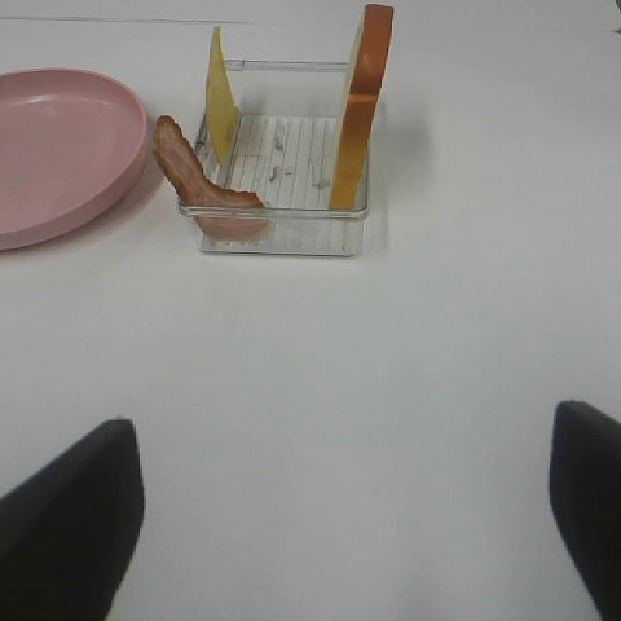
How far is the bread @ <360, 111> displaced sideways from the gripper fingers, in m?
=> Right by 0.023 meters.
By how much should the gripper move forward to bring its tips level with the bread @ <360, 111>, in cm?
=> ~34.3 centimeters.
